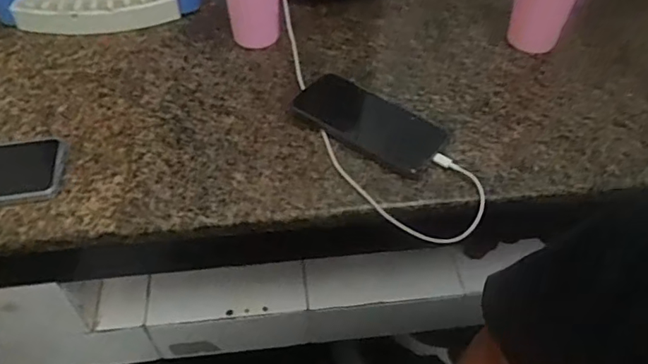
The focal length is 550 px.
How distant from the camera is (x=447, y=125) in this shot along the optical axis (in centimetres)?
61.2

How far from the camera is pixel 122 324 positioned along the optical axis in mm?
675

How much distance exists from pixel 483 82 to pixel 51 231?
49.7cm

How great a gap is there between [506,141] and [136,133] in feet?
1.324

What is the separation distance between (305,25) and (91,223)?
37.5 cm

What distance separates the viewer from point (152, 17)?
738 mm

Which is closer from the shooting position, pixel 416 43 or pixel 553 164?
pixel 553 164

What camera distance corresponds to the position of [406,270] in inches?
28.86

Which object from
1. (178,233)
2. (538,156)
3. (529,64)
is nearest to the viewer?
(178,233)

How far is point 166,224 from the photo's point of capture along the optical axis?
1.737 ft

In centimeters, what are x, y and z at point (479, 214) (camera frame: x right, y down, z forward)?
(15.3, 3.2, 54.3)

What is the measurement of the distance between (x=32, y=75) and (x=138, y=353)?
378 millimetres

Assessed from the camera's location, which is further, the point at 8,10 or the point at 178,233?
the point at 8,10

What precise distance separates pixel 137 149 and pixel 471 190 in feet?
1.153

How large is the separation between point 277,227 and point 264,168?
70 millimetres

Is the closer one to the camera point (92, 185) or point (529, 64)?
point (92, 185)

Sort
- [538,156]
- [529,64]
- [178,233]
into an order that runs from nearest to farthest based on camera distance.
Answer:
[178,233] < [538,156] < [529,64]

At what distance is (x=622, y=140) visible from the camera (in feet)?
1.966

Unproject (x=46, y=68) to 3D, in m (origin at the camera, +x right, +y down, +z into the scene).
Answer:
(-0.341, -0.139, 0.680)

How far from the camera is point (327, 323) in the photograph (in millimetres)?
710

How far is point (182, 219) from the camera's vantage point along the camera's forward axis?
53.2 cm

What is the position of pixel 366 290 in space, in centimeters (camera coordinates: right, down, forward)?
(5.4, 14.1, 71.4)

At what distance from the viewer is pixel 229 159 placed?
58.1 cm
